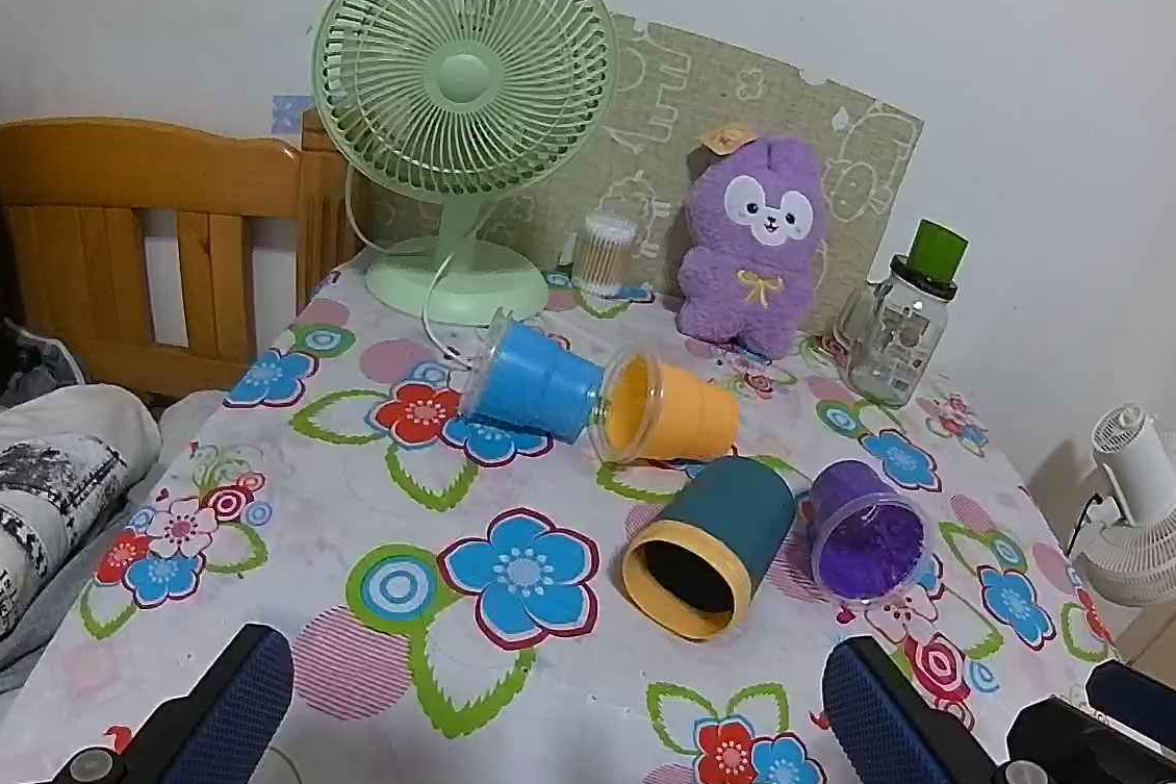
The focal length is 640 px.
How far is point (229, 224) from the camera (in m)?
0.622
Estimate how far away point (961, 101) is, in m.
0.521
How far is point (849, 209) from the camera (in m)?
0.615
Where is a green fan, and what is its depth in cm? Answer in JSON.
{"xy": [463, 66], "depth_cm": 36.8}
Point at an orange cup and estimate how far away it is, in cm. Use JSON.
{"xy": [660, 413], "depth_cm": 38.5}
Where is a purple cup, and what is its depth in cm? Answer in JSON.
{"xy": [868, 546], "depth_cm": 37.0}
